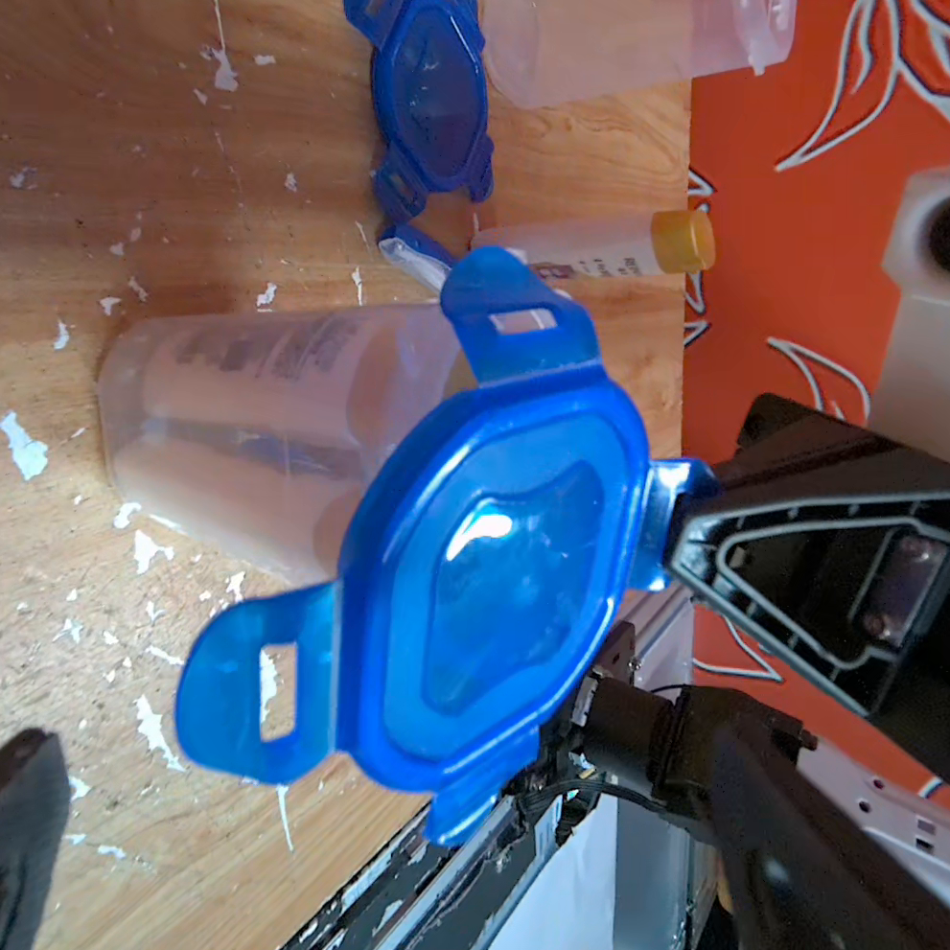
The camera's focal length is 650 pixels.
1. What forward distance along the approach axis separates the fingertips from the blue lid located at column 513, row 514?
3.7cm
2. In this wrist-cam shot, is the blue lid located at column 513, row 514 on the left or the right side of the fingers?
Right
